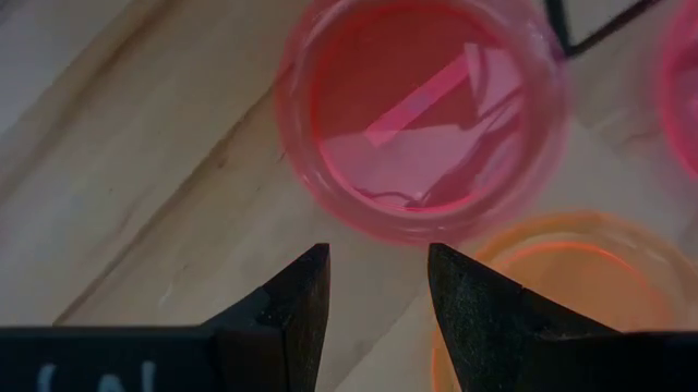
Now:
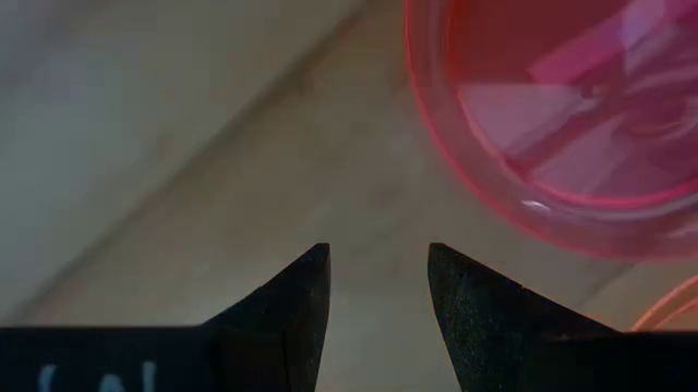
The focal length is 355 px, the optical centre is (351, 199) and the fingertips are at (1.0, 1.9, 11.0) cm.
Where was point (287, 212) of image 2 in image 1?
[219, 250]
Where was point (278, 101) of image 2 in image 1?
[205, 176]
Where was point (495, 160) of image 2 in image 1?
[353, 191]
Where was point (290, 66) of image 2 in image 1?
[211, 151]
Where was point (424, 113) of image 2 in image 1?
[299, 171]
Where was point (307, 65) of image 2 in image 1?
[221, 149]
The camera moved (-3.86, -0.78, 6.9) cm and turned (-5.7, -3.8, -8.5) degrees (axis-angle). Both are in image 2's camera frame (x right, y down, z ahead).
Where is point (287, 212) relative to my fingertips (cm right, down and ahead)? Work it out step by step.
In image 1: (219, 250)
Lens distortion: small
With the camera's turn undone = (219, 250) rotated by (5.7, 3.8, 8.5) degrees = (243, 196)
Disparity in x = 243 - 287 = -44 px
Pixels from centre = 243 - 351 = -108 px
Depth = (focal length × move right - pixels from centre × move ahead) / disparity = (355 × (-3.86) - (-108) × 6.9) / (-44) = (-1370.3 - (-745.2)) / (-44) = -625.1 / (-44) = 14.2 cm
Right of the camera = (x - centre x) × depth / focal length = (287 - 351) × 14.2 / 355 = -2.6 cm
Down from the camera = (y - centre y) × depth / focal length = (212 - 199) × 14.2 / 355 = 0.5 cm
Offset = (right, down, depth) - fingertips = (-2.6, 0.5, 14.2) - (1.0, 1.9, 11.0) = (-3.6, -1.4, 3.2) cm
If I closed now, would that point be between the fingertips? no
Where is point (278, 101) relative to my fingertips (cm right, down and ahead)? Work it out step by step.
In image 1: (205, 176)
Lens distortion: small
With the camera's turn undone = (205, 176) rotated by (5.7, 3.8, 8.5) degrees = (237, 122)
Disparity in x = 237 - 278 = -41 px
Pixels from centre = 237 - 351 = -114 px
Depth = (focal length × move right - pixels from centre × move ahead) / disparity = (355 × (-3.86) - (-114) × 6.9) / (-41) = (-1370.3 - (-786.6)) / (-41) = -583.7 / (-41) = 14.2 cm
Right of the camera = (x - centre x) × depth / focal length = (278 - 351) × 14.2 / 355 = -2.9 cm
Down from the camera = (y - centre y) × depth / focal length = (101 - 199) × 14.2 / 355 = -3.9 cm
Offset = (right, down, depth) - fingertips = (-2.9, -3.9, 14.2) - (1.0, 1.9, 11.0) = (-3.9, -5.8, 3.2) cm
If I closed now, would that point be between the fingertips? no
